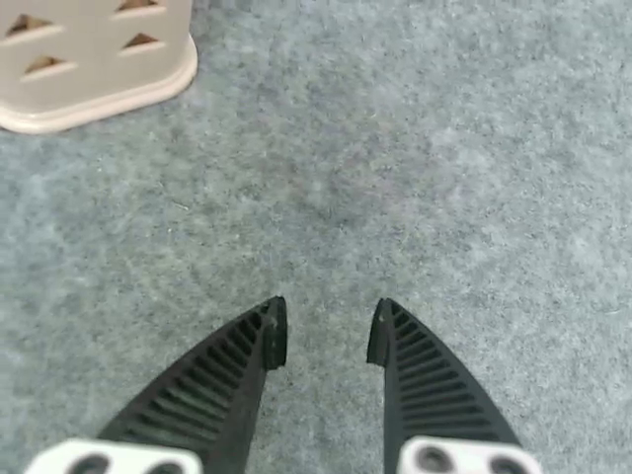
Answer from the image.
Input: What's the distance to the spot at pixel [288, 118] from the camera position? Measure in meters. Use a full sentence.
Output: Seen from the camera, the spot at pixel [288, 118] lies at a depth of 0.173 m.
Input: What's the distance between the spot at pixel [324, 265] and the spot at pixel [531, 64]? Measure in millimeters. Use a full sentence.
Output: The direct distance between the spot at pixel [324, 265] and the spot at pixel [531, 64] works out to 151 mm.
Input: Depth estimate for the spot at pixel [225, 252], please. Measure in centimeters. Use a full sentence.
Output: In this image, the depth of the spot at pixel [225, 252] is roughly 15.3 cm.
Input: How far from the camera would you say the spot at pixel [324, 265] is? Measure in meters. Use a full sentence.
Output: The spot at pixel [324, 265] sits 0.163 m from the camera.
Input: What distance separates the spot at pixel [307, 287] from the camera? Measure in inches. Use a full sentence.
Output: Looking through the camera, the spot at pixel [307, 287] is about 6.3 in away.
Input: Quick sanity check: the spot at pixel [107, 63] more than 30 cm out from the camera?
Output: Nope
